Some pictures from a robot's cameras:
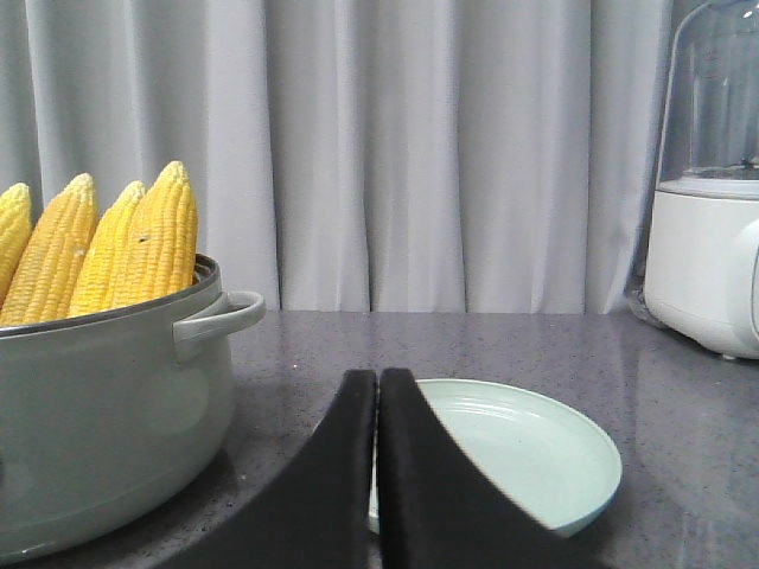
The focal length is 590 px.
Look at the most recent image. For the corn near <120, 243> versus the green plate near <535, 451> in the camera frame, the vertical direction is up.
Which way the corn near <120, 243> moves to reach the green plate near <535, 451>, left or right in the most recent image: right.
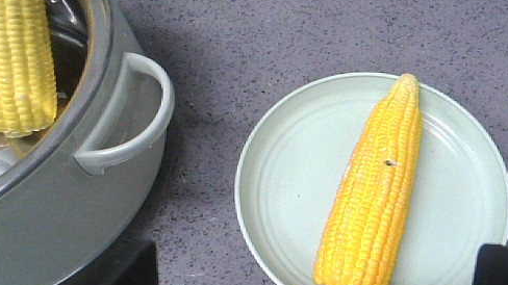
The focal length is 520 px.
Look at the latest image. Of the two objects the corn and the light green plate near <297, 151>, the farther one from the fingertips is the light green plate.
